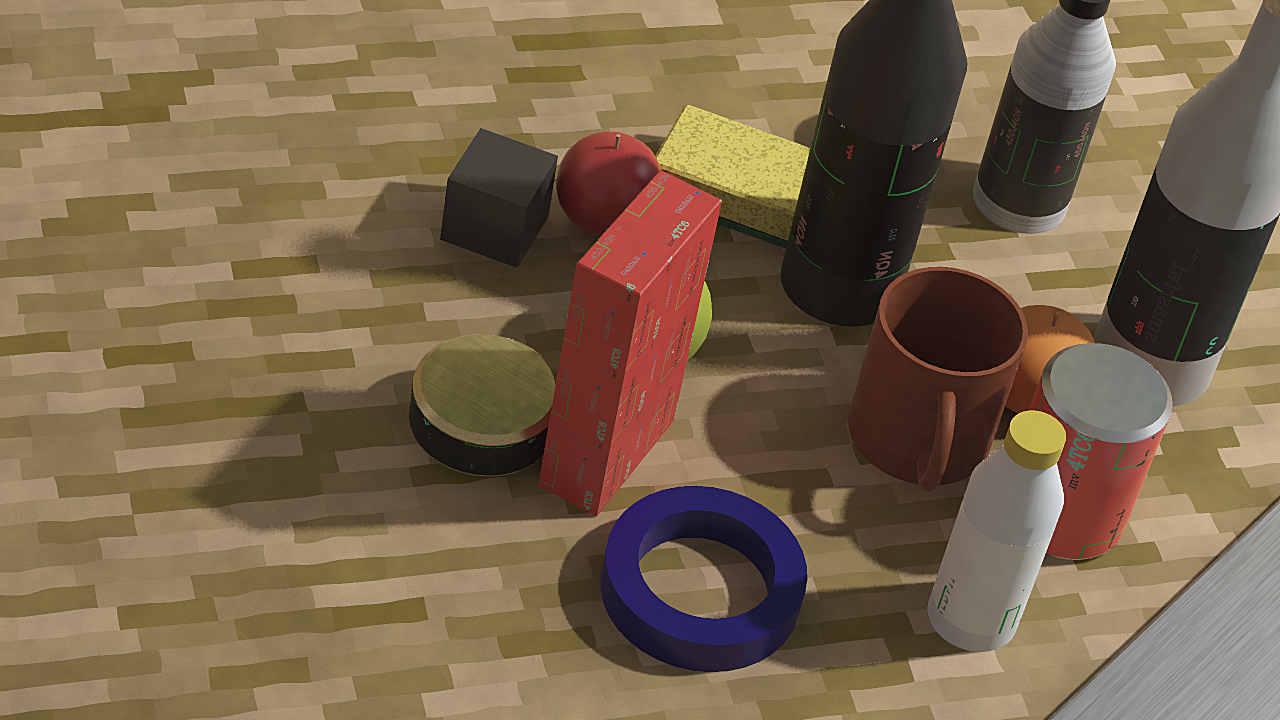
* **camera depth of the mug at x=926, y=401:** 1.62 m.
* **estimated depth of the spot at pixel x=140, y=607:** 1.53 m.
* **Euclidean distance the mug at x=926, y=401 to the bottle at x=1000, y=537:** 0.13 m.
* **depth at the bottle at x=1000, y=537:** 1.52 m.
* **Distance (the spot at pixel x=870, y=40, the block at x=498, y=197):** 0.25 m.
